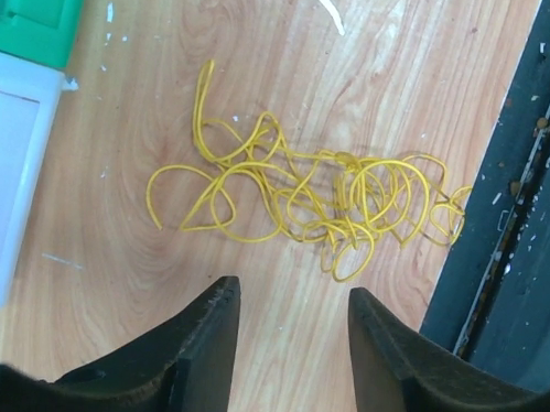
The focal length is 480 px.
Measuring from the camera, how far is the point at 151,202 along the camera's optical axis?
26.1 centimetres

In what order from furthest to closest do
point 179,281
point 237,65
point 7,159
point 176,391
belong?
point 179,281, point 237,65, point 7,159, point 176,391

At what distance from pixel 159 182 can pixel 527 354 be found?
0.25m

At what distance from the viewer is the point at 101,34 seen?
243 mm

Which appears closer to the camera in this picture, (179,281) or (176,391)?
(176,391)

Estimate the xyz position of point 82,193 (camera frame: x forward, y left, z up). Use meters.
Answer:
(0.258, 0.102, 0.006)

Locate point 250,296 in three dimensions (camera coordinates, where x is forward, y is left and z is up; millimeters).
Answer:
(275, 14, -53)

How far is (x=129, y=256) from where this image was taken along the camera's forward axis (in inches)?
10.47

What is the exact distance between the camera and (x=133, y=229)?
263mm

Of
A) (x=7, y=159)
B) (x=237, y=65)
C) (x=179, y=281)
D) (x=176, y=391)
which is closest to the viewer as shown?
(x=176, y=391)

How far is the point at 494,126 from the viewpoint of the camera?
0.26m

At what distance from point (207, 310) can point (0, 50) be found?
152 millimetres

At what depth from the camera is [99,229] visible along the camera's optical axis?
0.860ft

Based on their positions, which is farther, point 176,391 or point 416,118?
point 416,118

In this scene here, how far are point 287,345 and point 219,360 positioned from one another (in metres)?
0.17

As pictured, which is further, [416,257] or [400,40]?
[416,257]

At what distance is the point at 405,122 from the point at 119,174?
15.6 cm

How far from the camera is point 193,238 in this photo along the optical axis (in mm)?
266

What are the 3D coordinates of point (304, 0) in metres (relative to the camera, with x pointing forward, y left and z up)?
(0.245, -0.015, 0.103)

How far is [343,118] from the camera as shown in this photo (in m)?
0.26

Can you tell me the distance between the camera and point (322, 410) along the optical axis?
0.958 ft

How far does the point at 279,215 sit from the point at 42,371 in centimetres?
16.6

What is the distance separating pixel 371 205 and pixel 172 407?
8.27 inches
